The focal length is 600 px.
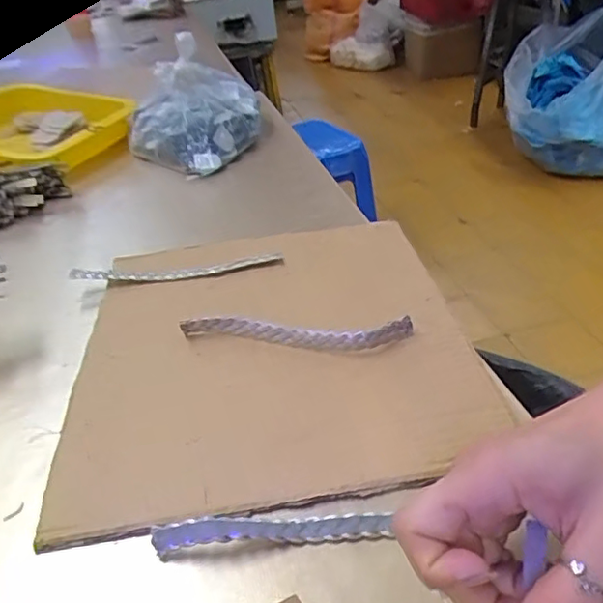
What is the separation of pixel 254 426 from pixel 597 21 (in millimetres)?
2154

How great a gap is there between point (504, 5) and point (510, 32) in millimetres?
165

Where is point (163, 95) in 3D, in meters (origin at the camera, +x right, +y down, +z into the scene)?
(-0.171, -0.257, 0.744)

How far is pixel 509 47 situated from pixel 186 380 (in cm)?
249.8

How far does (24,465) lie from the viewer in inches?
13.62

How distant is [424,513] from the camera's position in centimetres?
22.7

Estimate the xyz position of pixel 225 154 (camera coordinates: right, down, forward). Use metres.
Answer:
(-0.086, -0.167, 0.676)

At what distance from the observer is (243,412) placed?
36.4 cm

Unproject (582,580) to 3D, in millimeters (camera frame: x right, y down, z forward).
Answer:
(101, 100, 214)

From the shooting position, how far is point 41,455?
1.156 ft

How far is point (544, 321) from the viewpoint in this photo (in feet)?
4.98

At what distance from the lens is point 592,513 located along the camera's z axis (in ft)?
0.72

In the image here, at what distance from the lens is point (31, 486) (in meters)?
0.34

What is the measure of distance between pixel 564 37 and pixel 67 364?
2.24 metres

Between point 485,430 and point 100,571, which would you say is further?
point 485,430

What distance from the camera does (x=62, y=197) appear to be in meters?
0.65

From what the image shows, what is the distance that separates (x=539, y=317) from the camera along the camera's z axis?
1.52 metres

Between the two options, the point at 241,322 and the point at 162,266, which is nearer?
the point at 241,322

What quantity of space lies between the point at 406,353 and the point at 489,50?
2288 millimetres

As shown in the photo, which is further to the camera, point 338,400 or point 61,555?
point 338,400

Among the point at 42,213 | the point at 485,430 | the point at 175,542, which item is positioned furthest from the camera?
the point at 42,213

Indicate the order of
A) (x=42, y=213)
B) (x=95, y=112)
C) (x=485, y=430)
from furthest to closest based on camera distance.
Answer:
1. (x=95, y=112)
2. (x=42, y=213)
3. (x=485, y=430)
